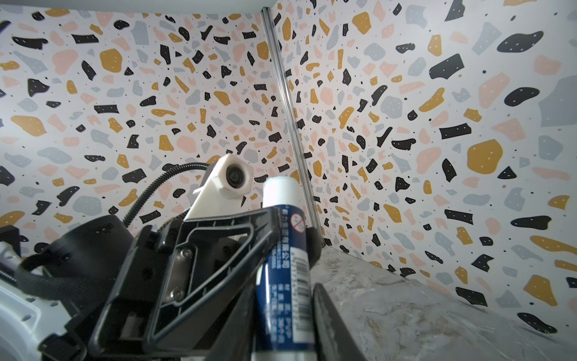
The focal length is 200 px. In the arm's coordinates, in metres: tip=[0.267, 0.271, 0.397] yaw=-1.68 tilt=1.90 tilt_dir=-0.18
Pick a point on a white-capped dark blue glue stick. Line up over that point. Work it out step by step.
White-capped dark blue glue stick: pixel (284, 265)
Going straight down, the gripper lands at: (281, 294)
Offset right in the picture ≈ 0.005 m
Offset up in the picture ≈ -0.008 m (measured in the arm's xy plane; from this camera angle, the point appears above the landing spot)
Picture right, in the arm's axes = (cos(yaw), sin(yaw)) = (cos(-1.68), sin(-1.68)) = (-0.109, -0.994)
Picture up, in the arm's axes = (-sin(yaw), cos(yaw)) = (0.994, -0.109)
Move = offset right · picture right + offset up · picture up = 0.005 · (-0.109, -0.994) + (-0.008) · (0.994, -0.109) = (-0.008, -0.004) m
Goal = tip + move = (0.267, 0.271) + (-0.008, -0.004) = (0.259, 0.267) m
Distance to move = √((-0.008)² + (-0.004)²) = 0.009 m
Already lined up (within 0.02 m)? 0.009 < 0.02, so yes
